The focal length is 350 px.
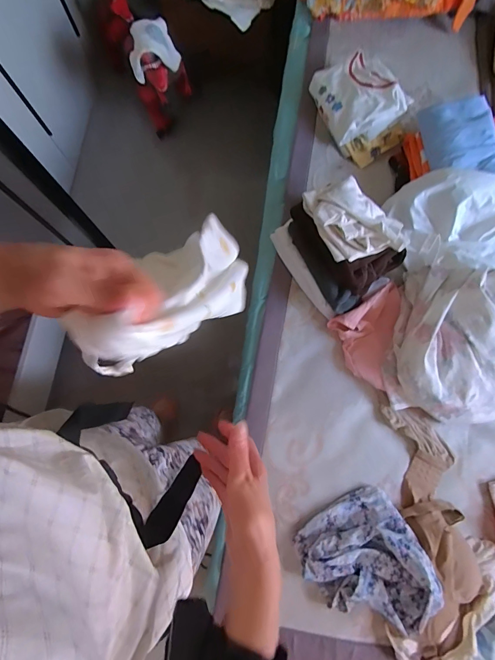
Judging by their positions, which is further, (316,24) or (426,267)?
(316,24)

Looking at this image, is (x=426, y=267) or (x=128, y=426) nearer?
(x=128, y=426)

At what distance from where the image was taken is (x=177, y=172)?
1.694 metres

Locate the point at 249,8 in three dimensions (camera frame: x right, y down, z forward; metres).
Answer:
(0.006, -0.942, 1.011)

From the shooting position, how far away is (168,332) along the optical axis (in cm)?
25.2

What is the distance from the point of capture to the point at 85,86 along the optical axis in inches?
54.05

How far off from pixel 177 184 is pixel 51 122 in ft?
1.883

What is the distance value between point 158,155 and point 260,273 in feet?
3.652

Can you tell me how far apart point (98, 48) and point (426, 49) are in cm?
110.4

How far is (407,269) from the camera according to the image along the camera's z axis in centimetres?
78.3

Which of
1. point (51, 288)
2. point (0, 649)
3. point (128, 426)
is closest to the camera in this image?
point (0, 649)

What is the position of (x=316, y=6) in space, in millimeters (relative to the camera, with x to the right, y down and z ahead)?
(183, -863, 922)

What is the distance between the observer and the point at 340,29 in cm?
95.5

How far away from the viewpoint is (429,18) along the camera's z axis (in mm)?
919

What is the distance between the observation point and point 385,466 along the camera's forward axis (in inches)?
29.25

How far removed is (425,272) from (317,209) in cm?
27.7

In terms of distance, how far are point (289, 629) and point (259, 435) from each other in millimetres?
373

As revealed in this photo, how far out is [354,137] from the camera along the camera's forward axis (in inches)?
33.12

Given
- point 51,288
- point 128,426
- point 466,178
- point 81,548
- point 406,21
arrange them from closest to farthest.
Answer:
point 51,288 < point 81,548 < point 128,426 < point 466,178 < point 406,21

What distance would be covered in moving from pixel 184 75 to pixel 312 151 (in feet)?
2.134

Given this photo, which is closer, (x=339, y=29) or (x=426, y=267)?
(x=426, y=267)

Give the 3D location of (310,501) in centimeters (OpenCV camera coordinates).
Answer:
(13.2, 35.9, 72.4)

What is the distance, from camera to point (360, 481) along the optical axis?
2.401 ft
